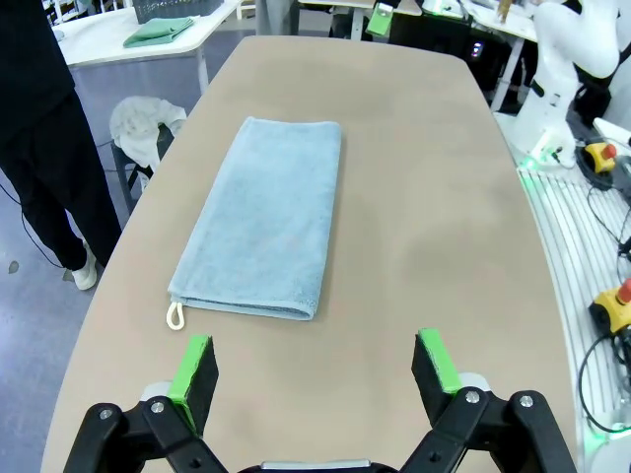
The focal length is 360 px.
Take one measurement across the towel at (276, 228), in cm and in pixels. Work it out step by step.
Real size ≈ 17.6 cm
Endpoints: (198, 218), (329, 235)
Size in the image = √((329 - 198)² + (235 - 218)²) = 132 px
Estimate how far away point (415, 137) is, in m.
0.589
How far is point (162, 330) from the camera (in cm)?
36.8
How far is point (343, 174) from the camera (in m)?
0.524
